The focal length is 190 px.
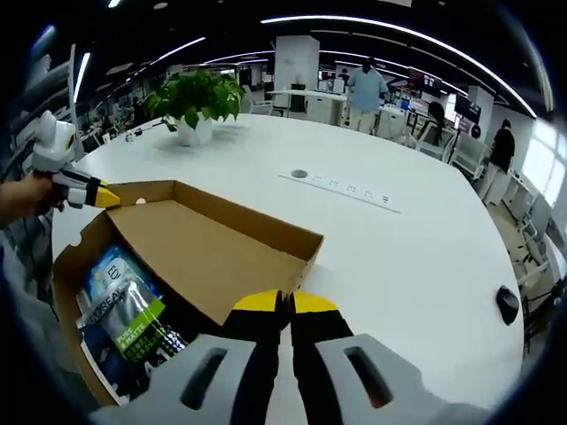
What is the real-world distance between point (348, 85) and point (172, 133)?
2.409 m

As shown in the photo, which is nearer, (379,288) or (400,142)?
(379,288)

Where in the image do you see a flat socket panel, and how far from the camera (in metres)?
[342, 188], 0.408 metres

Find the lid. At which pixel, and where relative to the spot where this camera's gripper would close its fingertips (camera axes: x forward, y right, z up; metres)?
(204, 257), offset (0.060, -0.100, 0.002)

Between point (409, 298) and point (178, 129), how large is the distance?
31.80 inches

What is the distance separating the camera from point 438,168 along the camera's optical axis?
0.583 m

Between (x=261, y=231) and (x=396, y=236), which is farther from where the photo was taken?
(x=396, y=236)

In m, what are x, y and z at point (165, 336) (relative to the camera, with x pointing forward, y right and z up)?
(0.112, -0.107, -0.114)

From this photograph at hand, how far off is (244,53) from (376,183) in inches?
261.02

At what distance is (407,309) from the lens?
0.187 meters

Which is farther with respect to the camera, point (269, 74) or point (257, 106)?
point (269, 74)

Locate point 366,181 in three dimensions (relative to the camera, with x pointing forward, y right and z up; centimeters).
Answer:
(44.1, 20.8, 7.2)

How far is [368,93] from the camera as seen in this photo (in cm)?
194.7

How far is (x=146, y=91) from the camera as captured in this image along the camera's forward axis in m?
3.996

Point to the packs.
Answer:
(124, 310)

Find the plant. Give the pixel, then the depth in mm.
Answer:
[197,102], 486 mm

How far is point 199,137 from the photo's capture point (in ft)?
1.982

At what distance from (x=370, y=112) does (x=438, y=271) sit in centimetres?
257.2

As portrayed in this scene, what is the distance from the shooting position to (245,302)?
9.3 cm

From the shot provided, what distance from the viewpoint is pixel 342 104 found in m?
2.801

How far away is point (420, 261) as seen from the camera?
0.248m
